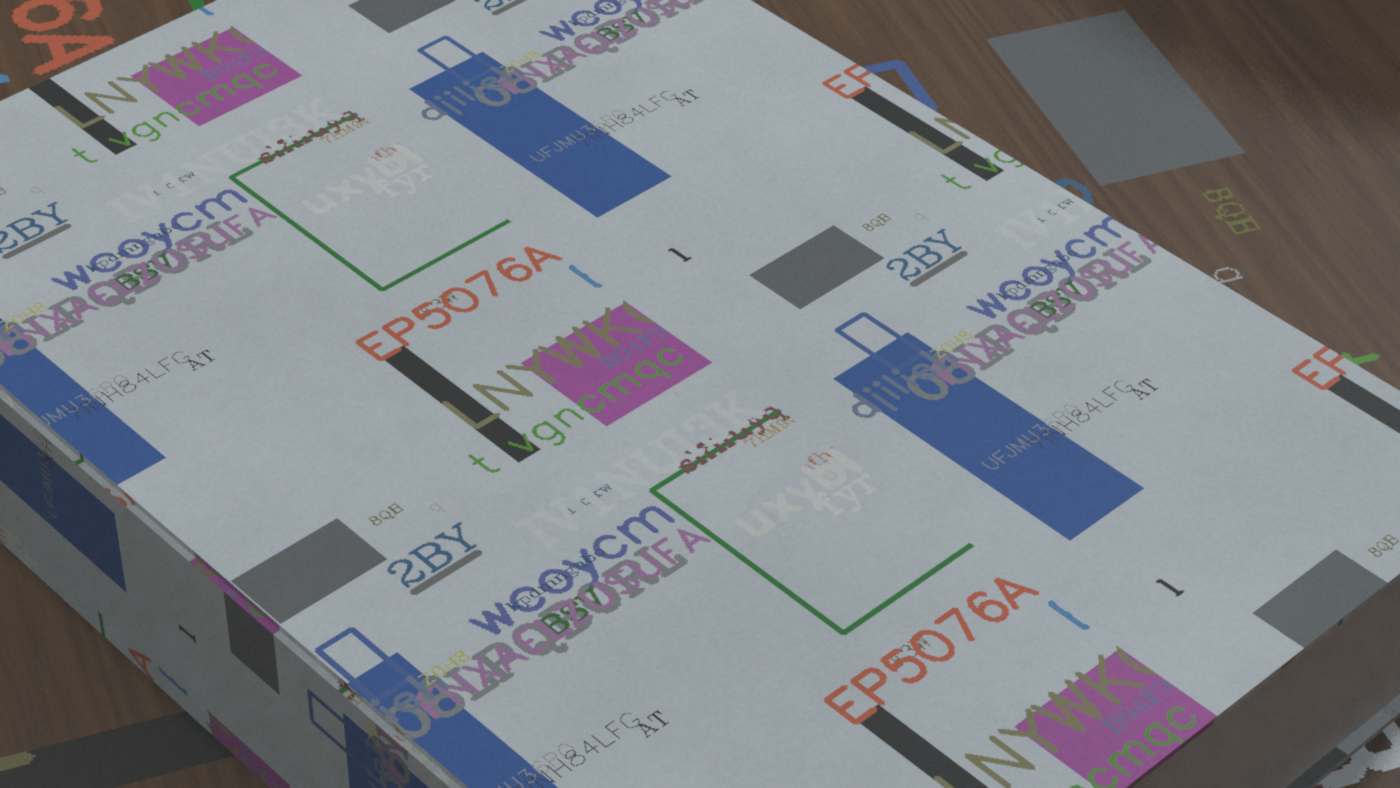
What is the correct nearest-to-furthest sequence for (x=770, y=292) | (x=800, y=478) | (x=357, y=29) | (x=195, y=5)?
(x=800, y=478)
(x=770, y=292)
(x=357, y=29)
(x=195, y=5)

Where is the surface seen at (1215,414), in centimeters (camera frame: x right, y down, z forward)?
(6.8, 0.3, 40.5)

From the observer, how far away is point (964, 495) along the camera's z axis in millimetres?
392

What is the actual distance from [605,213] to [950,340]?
5.5cm

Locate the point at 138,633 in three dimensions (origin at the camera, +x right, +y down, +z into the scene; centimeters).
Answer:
(-7.4, 3.2, 40.6)

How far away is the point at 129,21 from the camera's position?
526 millimetres

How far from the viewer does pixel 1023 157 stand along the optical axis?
501 millimetres

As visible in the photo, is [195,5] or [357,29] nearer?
[357,29]

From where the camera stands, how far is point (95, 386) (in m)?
0.405

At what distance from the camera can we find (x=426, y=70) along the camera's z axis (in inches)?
18.13

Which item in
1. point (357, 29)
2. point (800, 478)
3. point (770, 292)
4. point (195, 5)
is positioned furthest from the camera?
point (195, 5)

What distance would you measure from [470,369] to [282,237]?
39mm

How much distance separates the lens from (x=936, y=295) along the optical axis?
42.2cm

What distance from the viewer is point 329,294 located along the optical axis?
42.0cm

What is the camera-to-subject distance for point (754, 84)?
45.9 cm

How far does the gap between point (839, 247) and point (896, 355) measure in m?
0.024

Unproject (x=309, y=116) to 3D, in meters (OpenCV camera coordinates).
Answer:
(-0.058, -0.041, 0.451)

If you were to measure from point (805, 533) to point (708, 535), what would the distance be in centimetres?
1.2

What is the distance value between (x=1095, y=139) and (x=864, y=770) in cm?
17.8

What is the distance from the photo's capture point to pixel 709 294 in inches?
16.60

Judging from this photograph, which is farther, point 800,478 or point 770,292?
point 770,292

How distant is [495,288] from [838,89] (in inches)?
2.70
